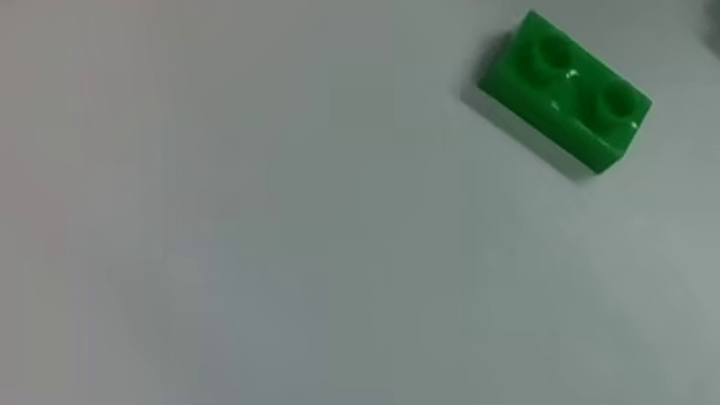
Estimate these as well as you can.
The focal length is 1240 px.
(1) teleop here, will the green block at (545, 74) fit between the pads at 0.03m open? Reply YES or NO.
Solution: YES
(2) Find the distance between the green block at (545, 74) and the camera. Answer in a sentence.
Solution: Looking through the camera, the green block at (545, 74) is about 0.240m away.
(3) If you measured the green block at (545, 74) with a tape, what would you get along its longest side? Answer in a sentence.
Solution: The object referred to as the green block at (545, 74) is roughly 0.031m long.
